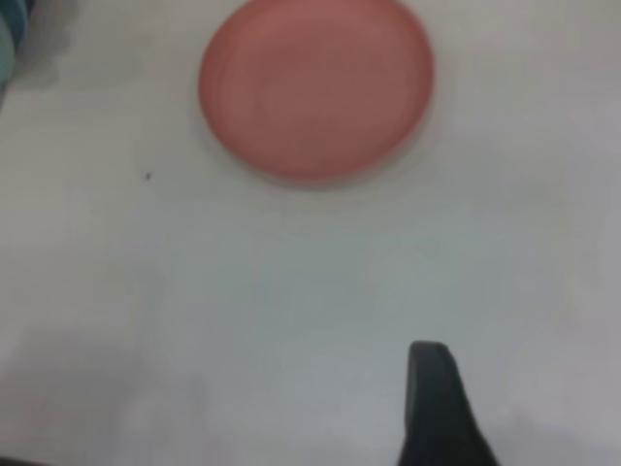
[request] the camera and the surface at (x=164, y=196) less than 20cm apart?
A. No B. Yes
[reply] A.
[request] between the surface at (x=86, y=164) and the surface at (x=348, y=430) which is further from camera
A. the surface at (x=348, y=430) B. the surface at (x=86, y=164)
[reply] B.
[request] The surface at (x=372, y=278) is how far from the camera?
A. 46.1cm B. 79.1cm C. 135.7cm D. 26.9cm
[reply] A.
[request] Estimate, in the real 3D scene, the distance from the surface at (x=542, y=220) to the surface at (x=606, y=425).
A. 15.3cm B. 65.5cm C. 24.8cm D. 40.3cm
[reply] A.
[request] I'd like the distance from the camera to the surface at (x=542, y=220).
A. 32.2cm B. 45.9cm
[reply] B.
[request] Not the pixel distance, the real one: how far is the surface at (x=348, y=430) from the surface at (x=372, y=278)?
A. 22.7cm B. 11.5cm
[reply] B.
